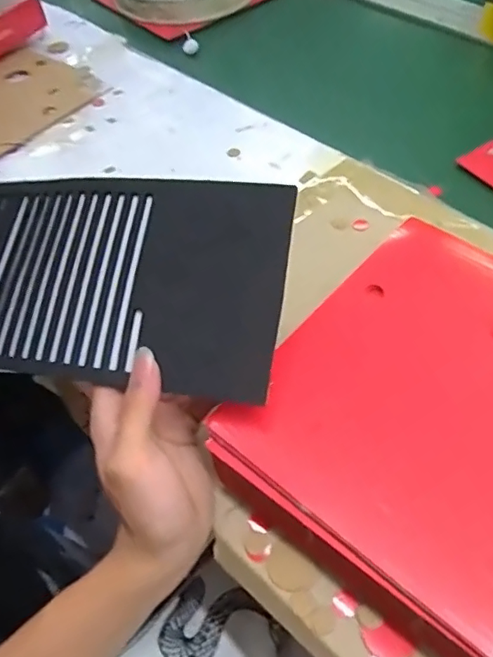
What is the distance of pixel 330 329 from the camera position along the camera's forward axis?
357 mm

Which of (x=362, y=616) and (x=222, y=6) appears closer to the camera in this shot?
(x=362, y=616)

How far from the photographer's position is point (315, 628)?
30.5 centimetres

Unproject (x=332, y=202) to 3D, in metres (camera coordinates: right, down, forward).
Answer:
(0.080, -0.116, 0.493)

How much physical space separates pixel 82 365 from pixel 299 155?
0.329 m

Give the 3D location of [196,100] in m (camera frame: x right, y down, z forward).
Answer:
(-0.053, -0.253, 0.605)

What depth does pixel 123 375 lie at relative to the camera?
326 mm

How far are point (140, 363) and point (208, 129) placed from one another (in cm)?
37.2

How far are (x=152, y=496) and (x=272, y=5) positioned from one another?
797 mm

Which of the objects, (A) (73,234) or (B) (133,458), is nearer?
(B) (133,458)

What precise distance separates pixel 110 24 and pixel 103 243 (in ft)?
2.612

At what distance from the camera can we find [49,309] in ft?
1.141

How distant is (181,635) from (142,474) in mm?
261

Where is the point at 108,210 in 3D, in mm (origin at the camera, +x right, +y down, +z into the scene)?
(-83, -73, 346)

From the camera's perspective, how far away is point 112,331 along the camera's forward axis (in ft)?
1.075

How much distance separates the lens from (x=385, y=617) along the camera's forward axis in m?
0.299

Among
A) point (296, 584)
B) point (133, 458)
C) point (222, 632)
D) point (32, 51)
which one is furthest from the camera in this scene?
point (32, 51)

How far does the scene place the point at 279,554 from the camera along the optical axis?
0.330 m

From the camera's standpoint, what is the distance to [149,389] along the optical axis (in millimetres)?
308

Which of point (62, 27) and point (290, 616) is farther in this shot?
point (62, 27)

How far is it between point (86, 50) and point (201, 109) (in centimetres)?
28.2

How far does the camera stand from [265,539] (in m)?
0.335

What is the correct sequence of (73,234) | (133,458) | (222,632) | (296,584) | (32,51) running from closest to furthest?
(133,458), (296,584), (73,234), (222,632), (32,51)
